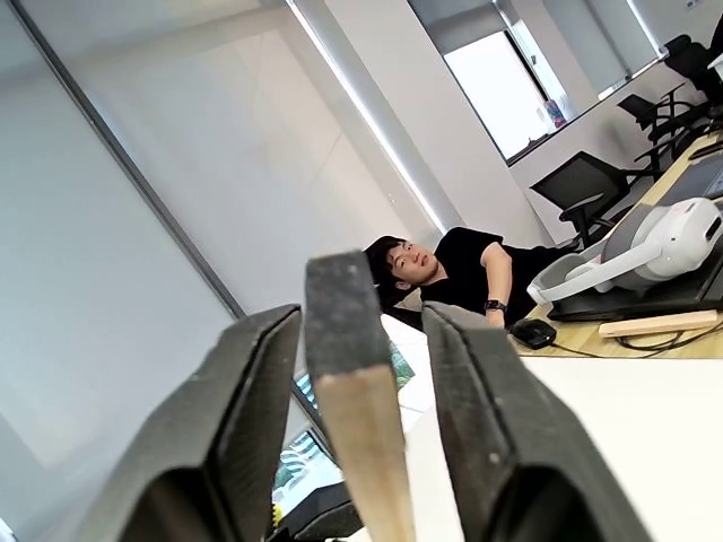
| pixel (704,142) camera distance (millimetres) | 1021 |
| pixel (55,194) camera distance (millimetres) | 1179 |
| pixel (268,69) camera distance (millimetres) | 1557 |
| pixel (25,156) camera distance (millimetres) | 1157 |
